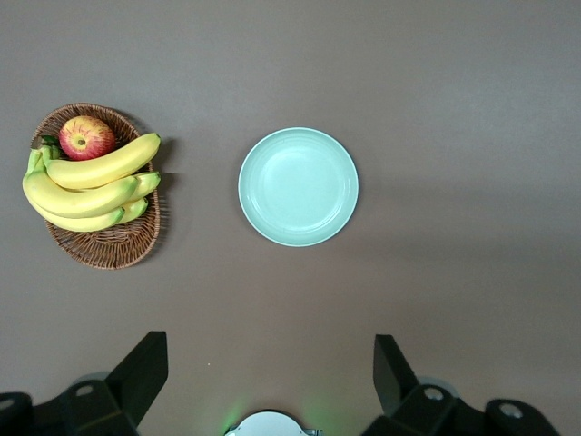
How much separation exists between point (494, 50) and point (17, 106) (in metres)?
0.786

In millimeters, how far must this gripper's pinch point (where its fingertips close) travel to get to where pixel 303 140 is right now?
462

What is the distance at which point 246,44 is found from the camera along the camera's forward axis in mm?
557

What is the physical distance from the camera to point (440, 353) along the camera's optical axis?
2.215 ft

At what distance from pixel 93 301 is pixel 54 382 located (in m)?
0.213

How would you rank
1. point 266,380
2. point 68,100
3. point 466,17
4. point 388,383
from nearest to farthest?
point 388,383, point 466,17, point 68,100, point 266,380

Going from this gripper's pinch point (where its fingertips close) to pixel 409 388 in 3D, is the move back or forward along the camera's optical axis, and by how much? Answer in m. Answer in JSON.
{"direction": "back", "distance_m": 0.051}

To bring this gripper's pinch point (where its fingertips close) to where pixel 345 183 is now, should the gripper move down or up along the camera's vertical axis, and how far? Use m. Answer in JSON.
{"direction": "up", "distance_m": 0.126}

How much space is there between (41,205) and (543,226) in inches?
32.52

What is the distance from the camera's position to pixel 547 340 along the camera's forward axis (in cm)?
66.4

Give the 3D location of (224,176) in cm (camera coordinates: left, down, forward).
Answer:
(11.8, -7.8, 60.8)

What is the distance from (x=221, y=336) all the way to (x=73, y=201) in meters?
0.354

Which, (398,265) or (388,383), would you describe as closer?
(388,383)

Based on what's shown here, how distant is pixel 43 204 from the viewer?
0.524m

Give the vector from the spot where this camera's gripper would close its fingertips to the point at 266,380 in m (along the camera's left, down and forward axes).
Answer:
(0.043, 0.254, 0.536)

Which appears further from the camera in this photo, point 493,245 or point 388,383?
point 493,245

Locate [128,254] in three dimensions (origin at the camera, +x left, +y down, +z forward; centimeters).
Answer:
(29.4, 5.9, 62.4)

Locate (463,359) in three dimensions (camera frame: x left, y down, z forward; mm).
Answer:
(-330, 266, 677)

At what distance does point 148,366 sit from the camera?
0.428ft

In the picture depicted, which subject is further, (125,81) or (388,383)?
(125,81)

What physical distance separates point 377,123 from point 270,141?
0.179m

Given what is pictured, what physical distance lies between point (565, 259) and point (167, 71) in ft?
2.501

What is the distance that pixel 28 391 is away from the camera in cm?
72.2

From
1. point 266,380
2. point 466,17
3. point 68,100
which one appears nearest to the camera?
point 466,17

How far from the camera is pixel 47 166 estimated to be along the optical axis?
0.539 m

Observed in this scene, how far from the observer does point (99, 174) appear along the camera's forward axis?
521 millimetres

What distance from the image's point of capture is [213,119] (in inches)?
23.05
